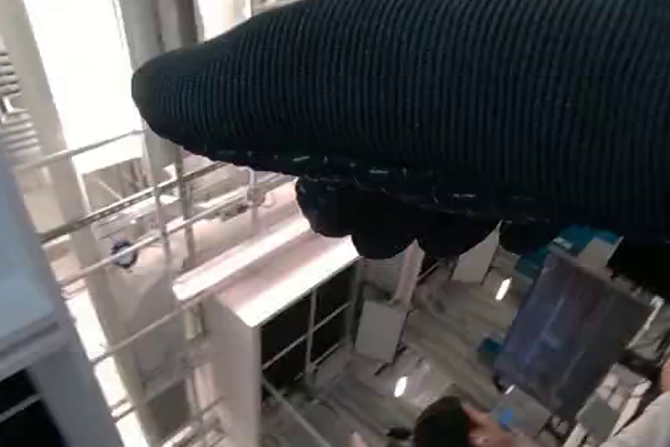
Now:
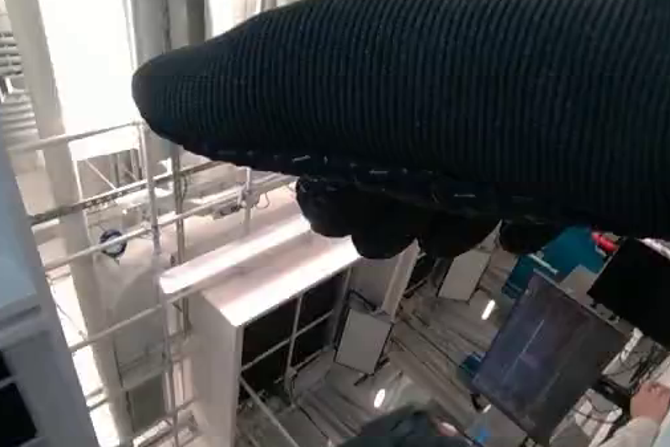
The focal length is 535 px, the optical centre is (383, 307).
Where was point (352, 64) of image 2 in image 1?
on the gripper
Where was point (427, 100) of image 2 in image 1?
on the gripper
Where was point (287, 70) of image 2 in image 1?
on the gripper
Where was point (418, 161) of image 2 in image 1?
on the gripper
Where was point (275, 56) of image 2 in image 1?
on the gripper
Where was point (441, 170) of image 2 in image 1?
on the gripper
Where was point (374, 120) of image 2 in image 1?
on the gripper
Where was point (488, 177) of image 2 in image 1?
on the gripper
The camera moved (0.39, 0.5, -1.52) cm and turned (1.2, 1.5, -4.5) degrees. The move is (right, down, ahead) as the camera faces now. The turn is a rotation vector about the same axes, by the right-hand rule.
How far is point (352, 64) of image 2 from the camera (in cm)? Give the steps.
Match in image 1: it moves with the camera, so can't triangulate
Depth by eye ≈ 6.4 cm
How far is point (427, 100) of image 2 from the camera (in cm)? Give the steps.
Match in image 1: it moves with the camera, so can't triangulate
Depth by eye ≈ 6.1 cm
